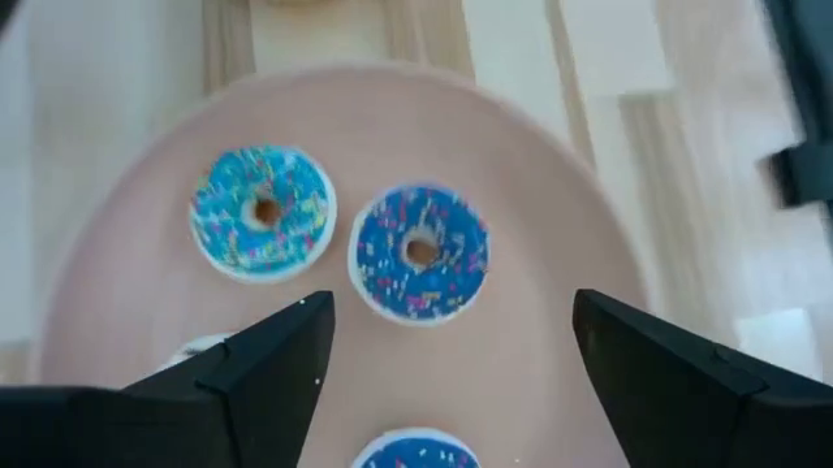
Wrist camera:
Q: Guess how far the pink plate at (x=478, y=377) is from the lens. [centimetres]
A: 14.0 centimetres
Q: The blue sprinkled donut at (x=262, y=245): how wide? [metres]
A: 0.042 metres
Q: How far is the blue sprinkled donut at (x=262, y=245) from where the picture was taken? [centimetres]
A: 12.6 centimetres
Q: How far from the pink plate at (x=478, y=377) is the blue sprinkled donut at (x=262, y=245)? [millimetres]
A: 81 millimetres
